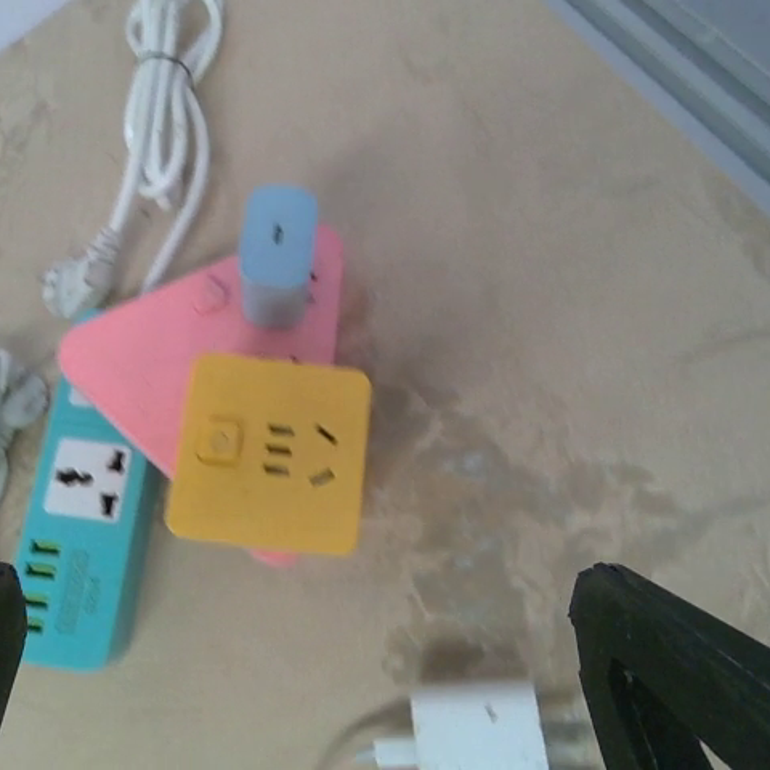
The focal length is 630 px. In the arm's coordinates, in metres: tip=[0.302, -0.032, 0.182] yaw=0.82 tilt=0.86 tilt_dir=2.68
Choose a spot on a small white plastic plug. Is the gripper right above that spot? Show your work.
Small white plastic plug: pixel (472, 727)
Where the gripper would land: (434, 613)
Offset right in the picture ≈ 0.013 m
Offset up in the picture ≈ -0.036 m
Picture right, in the arm's axes = (cos(yaw), sin(yaw)) = (cos(0.82), sin(0.82)) = (0.682, 0.731)
Picture up, in the arm's axes = (-sin(yaw), cos(yaw)) = (-0.731, 0.682)
Move = offset right × picture right + offset up × picture up = 0.013 × (0.682, 0.731) + (-0.036) × (-0.731, 0.682) = (0.035, -0.015) m
New position = tip + move = (0.302, -0.032) + (0.035, -0.015) = (0.337, -0.047) m
Length of the move = √(0.035² + (-0.015)²) = 0.038 m
Lined up (within 0.02 m)? 0.038 ≥ 0.02, so no
